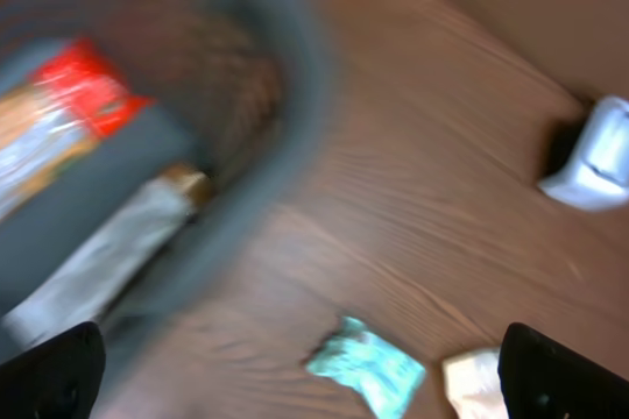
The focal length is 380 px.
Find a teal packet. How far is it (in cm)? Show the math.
Location: (358, 360)
Endpoints: (354, 391), (386, 342)
Span in pixels = √((386 − 354)² + (391 − 342)²) = 59 px
Physical span ≈ 6.6 cm
Distance = focal length × physical span / span in pixels = 380 × 6.6 / 59 = 42.5 cm
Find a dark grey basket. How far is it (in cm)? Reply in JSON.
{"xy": [223, 57], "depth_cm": 45.3}
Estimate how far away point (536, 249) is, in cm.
53.2
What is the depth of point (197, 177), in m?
0.382
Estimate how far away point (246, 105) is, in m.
0.454
